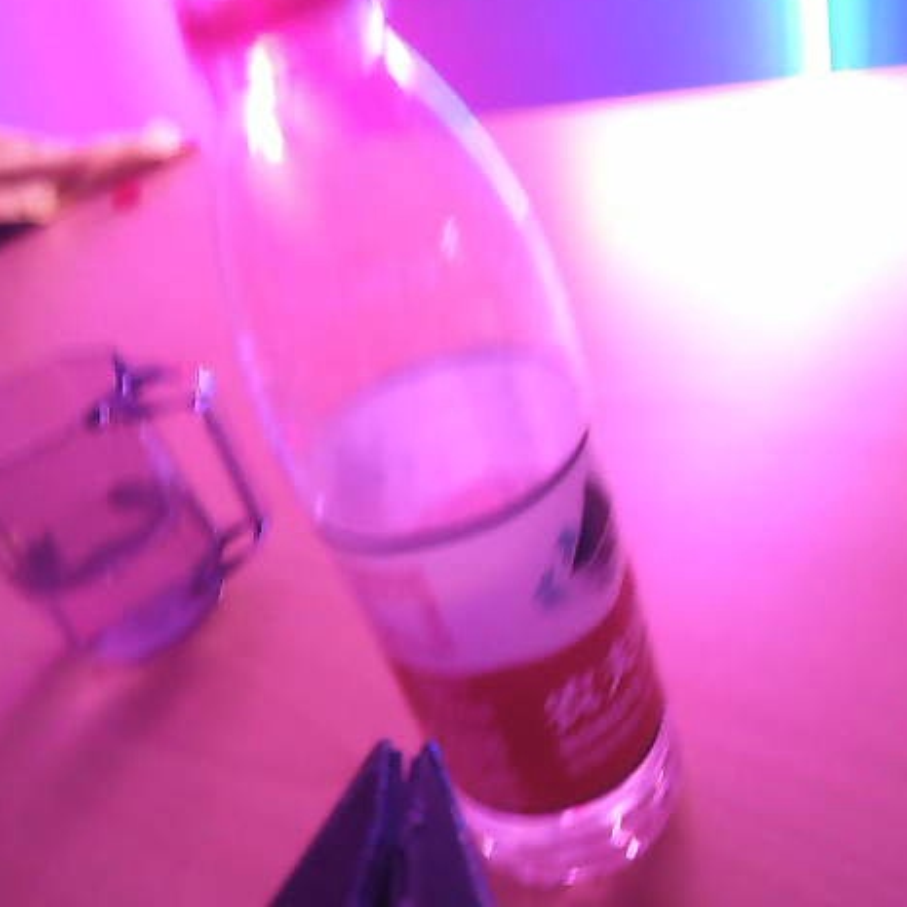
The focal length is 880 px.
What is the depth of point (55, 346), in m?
0.658
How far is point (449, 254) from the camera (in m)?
0.140
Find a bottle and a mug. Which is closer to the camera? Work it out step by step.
Bottle: at (443, 459), depth ~ 15.1 cm
Mug: at (82, 496), depth ~ 31.4 cm
Depths: 15.1 < 31.4
Closer to the camera: bottle
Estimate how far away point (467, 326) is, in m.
0.144
